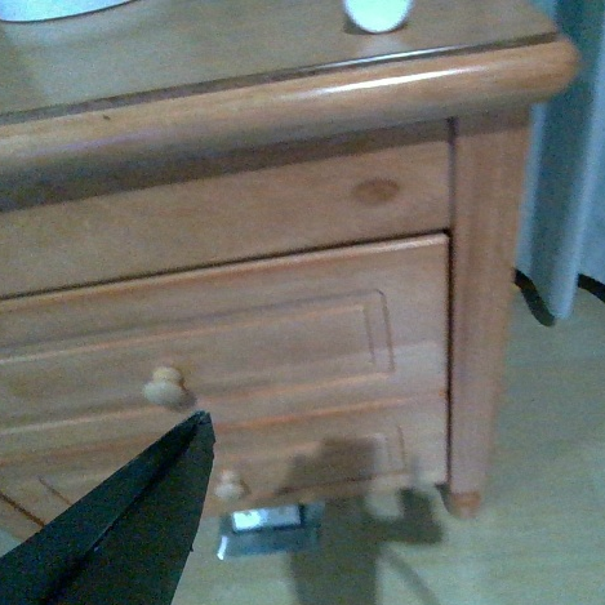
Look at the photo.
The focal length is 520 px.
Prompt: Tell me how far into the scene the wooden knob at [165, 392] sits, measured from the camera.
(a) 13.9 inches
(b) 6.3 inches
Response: a

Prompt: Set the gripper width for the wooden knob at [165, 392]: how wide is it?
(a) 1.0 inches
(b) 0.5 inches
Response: a

